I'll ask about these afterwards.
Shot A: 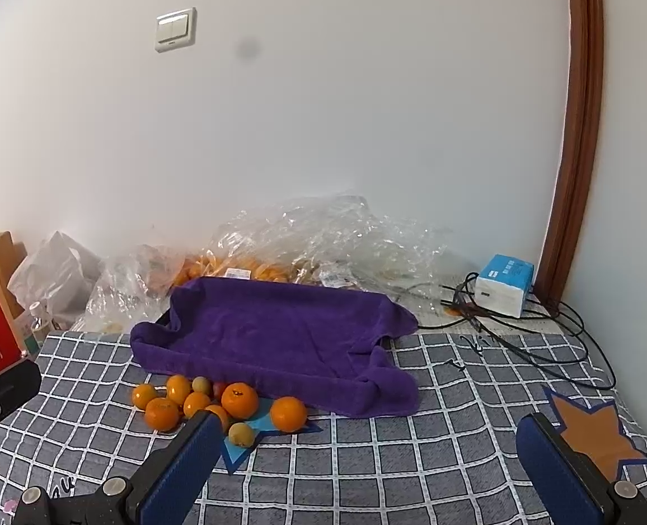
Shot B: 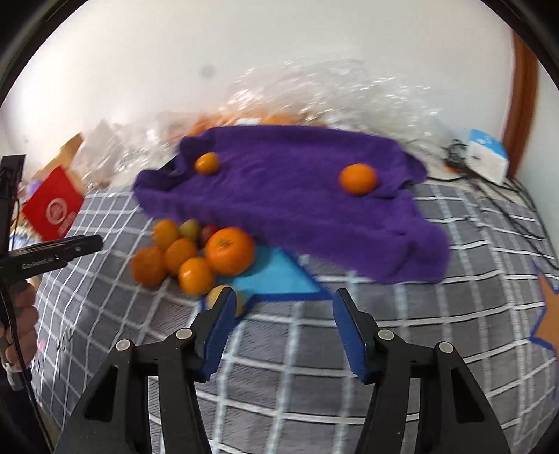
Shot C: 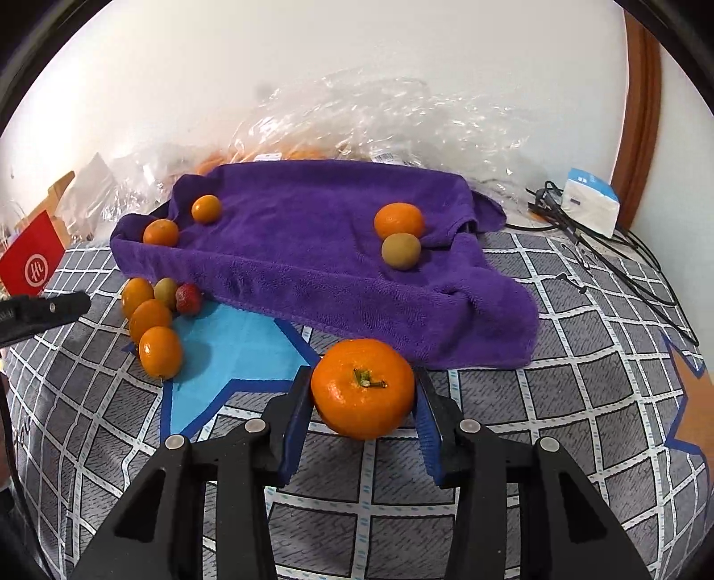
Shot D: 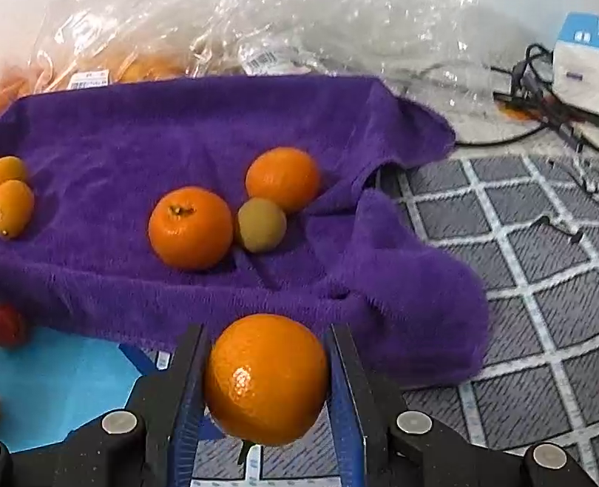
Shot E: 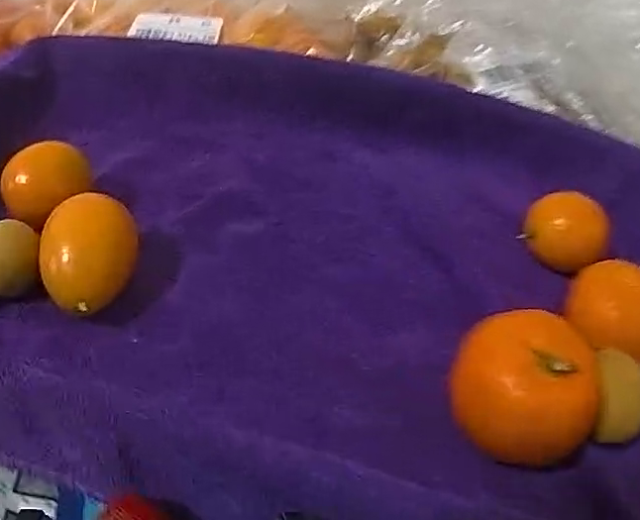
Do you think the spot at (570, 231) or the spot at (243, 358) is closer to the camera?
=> The spot at (243, 358)
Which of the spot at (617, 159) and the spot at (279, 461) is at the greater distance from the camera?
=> The spot at (617, 159)
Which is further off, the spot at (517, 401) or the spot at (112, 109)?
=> The spot at (112, 109)
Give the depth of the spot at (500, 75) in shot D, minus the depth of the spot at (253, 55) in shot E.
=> 0.10 metres
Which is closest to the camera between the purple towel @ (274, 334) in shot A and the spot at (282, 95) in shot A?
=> The purple towel @ (274, 334) in shot A
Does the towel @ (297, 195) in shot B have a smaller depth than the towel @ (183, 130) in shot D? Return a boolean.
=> True
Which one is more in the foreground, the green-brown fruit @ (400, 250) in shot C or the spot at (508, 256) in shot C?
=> The green-brown fruit @ (400, 250) in shot C
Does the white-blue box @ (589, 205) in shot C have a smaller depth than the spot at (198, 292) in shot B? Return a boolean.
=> False
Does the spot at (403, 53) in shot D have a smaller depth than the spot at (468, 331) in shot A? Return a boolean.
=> True
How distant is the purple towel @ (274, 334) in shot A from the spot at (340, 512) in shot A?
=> About 0.28 metres
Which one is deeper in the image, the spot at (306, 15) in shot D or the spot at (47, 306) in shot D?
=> The spot at (306, 15) in shot D
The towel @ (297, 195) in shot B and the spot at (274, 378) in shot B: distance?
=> About 0.19 metres
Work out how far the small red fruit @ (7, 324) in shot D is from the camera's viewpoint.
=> About 0.19 metres
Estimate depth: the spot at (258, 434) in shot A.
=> About 0.34 metres
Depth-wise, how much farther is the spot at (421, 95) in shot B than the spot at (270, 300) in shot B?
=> About 0.09 metres
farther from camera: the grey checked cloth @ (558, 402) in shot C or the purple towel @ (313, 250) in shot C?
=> The purple towel
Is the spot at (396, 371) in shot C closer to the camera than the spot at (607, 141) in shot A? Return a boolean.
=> True
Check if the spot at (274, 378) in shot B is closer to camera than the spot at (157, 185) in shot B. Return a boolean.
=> True
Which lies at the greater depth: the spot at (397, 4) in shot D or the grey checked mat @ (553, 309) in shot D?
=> The spot at (397, 4) in shot D
